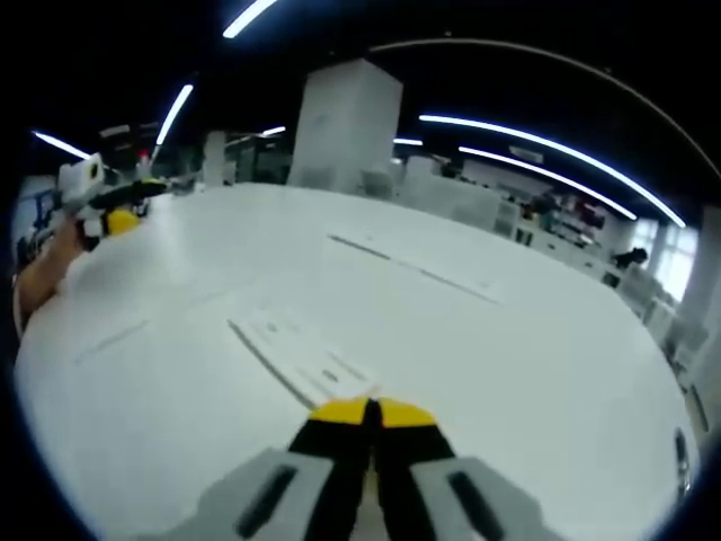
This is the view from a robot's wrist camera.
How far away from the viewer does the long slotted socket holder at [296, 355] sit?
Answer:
approximately 0.135 metres
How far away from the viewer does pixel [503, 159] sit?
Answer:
approximately 3.664 metres
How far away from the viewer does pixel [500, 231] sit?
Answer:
approximately 1.750 metres
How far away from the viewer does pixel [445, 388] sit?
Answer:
approximately 0.125 metres
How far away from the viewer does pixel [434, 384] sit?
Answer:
approximately 0.127 metres
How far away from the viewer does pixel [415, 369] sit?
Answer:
approximately 0.137 metres
